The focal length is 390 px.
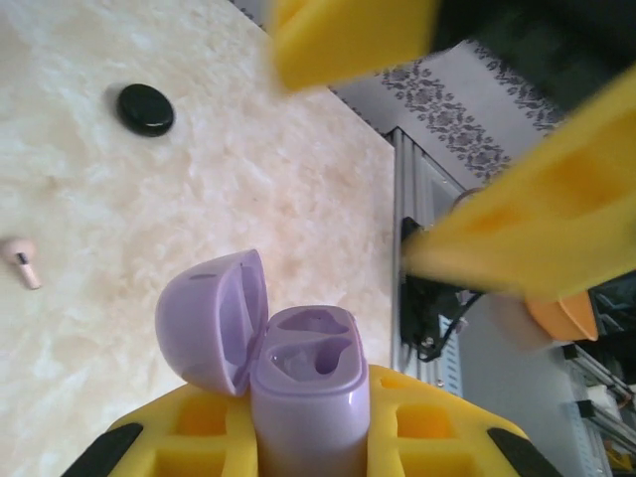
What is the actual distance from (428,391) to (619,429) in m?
0.950

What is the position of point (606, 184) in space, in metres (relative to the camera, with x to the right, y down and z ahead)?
(0.049, -0.010, 0.064)

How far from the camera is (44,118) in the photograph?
29.0cm

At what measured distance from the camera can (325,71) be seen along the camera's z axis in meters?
0.107

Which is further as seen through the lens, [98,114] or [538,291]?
[98,114]

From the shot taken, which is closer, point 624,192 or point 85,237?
point 624,192

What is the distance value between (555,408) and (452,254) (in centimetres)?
74.9

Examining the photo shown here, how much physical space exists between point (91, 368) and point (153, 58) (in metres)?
0.301

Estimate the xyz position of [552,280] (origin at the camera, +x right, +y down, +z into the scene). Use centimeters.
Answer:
(4.4, 0.7, 7.0)

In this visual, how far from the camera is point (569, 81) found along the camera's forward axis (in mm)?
111

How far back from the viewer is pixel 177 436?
6.0 centimetres

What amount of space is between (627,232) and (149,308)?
282 mm

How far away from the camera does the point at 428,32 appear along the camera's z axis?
121mm

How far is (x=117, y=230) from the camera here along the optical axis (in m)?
0.292

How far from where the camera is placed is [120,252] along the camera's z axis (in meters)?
0.286

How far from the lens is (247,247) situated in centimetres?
36.7

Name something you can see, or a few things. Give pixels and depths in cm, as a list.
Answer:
- closed black case (146,108): 33.2 cm
- purple charging case (310,383): 6.2 cm
